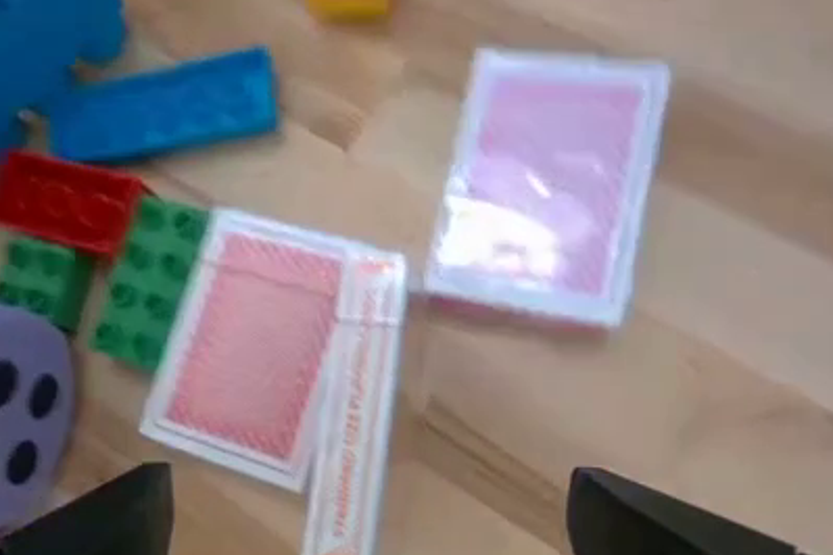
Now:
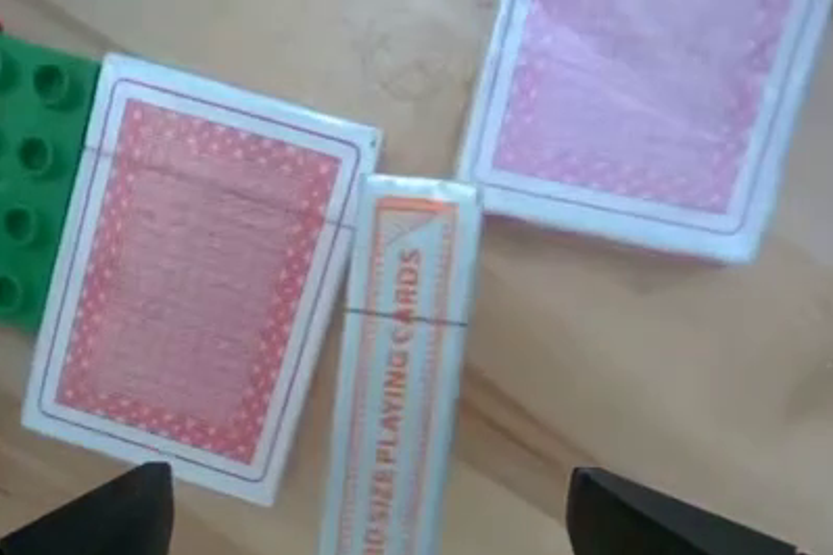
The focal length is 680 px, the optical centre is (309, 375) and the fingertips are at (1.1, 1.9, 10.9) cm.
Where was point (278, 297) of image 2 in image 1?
[311, 348]
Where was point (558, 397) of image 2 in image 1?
[509, 430]
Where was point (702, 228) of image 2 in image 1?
[584, 301]
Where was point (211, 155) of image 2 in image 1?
[275, 263]
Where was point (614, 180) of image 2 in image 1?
[525, 274]
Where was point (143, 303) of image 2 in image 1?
[225, 353]
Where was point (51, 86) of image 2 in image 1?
[183, 225]
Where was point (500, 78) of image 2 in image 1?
[448, 218]
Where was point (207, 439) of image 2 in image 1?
[260, 444]
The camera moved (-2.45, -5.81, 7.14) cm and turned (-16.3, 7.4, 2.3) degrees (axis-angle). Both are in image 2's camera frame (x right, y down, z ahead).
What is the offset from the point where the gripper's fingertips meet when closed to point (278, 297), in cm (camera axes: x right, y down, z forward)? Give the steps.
Same point in image 1: (311, 348)
Lens distortion: small
Without the rotation = (311, 348) rotated by (16.3, -7.4, -2.3) degrees = (215, 147)
Shift in y = 147 − 297 = -150 px
Pixels from centre = 147 − 375 = -228 px
Depth = (focal length × move down − pixels from centre × move ahead) ÷ shift = (680 × (-5.81) − (-228) × 7.14) ÷ (-150) = (-3950.8 − (-1627.92)) ÷ (-150) = -2322.88 ÷ (-150) = 15.5 cm
Right of the camera = (x − centre x) × depth ÷ focal length = (278 − 309) × 15.5 ÷ 680 = -0.7 cm
Down from the camera = (y − centre y) × depth ÷ focal length = (297 − 375) × 15.5 ÷ 680 = -1.8 cm
From the fingertips = (right, down, depth) − fingertips = (-0.7, -1.8, 15.5) − (1.1, 1.9, 10.9) = (-1.8, -3.7, 4.6) cm
Between the fingers? no
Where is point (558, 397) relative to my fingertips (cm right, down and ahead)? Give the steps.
Same point in image 1: (509, 430)
Lens distortion: small
Without the rotation = (509, 430) rotated by (16.3, -7.4, -2.3) degrees = (417, 229)
Shift in y = 229 − 397 = -168 px
Pixels from centre = 229 − 375 = -146 px
Depth = (focal length × move down − pixels from centre × move ahead) ÷ shift = (680 × (-5.81) − (-146) × 7.14) ÷ (-168) = (-3950.8 − (-1042.44)) ÷ (-168) = -2908.36 ÷ (-168) = 17.3 cm
Right of the camera = (x − centre x) × depth ÷ focal length = (558 − 309) × 17.3 ÷ 680 = 6.3 cm
Down from the camera = (y − centre y) × depth ÷ focal length = (397 − 375) × 17.3 ÷ 680 = 0.6 cm
From the fingertips = (right, down, depth) − fingertips = (6.3, 0.6, 17.3) − (1.1, 1.9, 10.9) = (5.2, -1.3, 6.4) cm
Between the fingers? no
